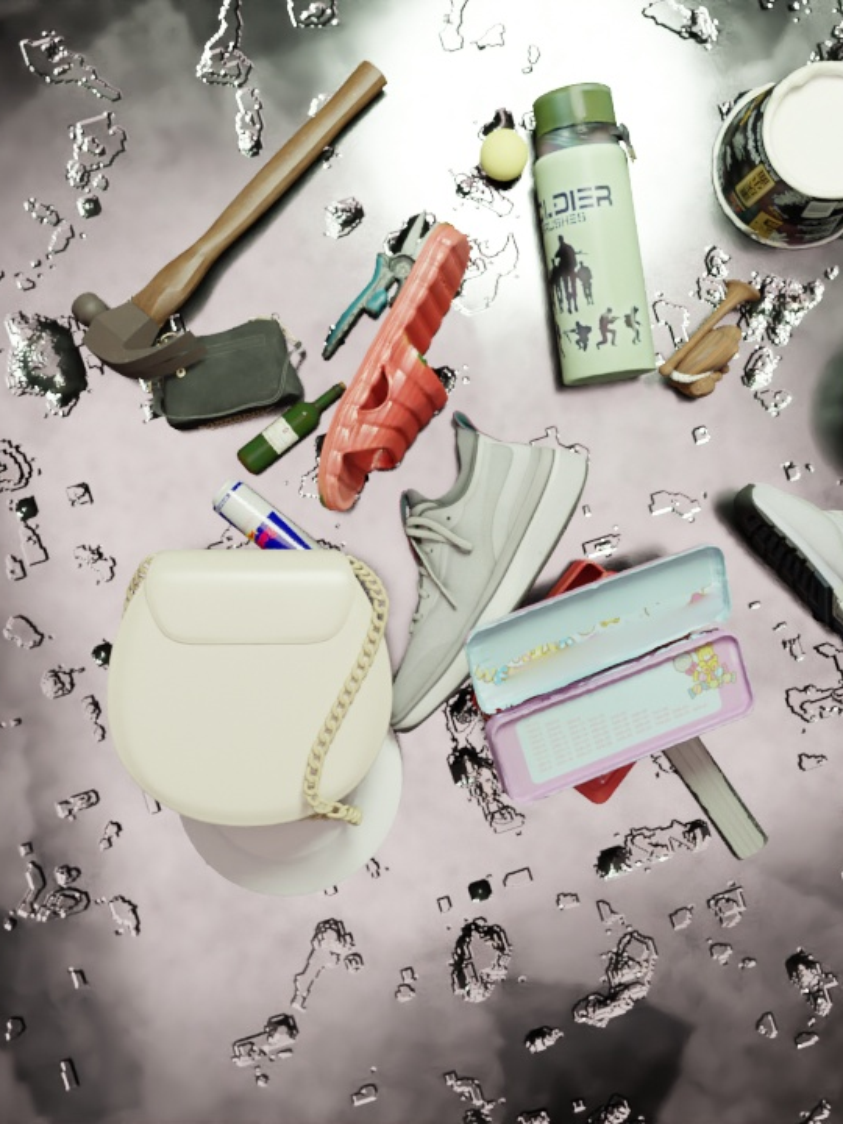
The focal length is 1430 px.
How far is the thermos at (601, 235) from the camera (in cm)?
114.0
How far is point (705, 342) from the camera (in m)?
1.141
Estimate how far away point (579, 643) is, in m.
1.091
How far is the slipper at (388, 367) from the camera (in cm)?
112.7
